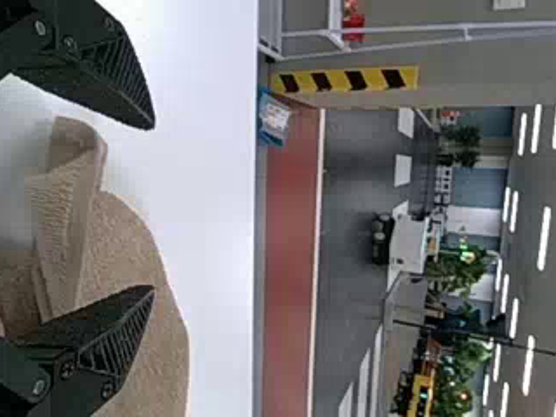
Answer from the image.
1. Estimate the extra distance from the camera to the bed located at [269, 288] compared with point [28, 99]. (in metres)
I can't answer that: there isn't a bed in the photo.
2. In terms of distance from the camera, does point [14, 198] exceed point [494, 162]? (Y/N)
N
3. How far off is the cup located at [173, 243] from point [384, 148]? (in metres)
The camera can't see the cup from here.
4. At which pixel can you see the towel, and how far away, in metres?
[132, 261], 0.30 meters
